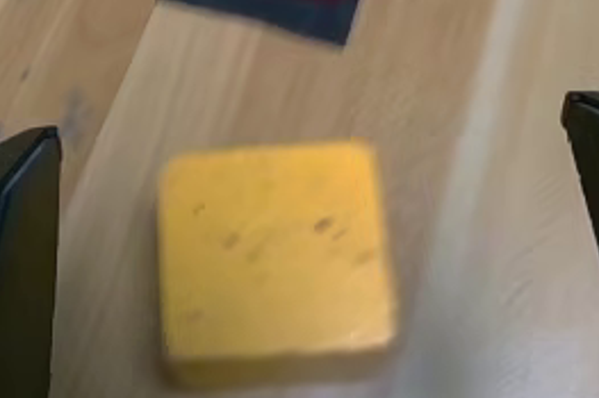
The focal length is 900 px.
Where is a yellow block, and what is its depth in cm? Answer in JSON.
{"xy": [279, 292], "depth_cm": 16.3}
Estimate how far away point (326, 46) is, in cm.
22.2
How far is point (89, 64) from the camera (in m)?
0.222
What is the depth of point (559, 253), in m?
0.201
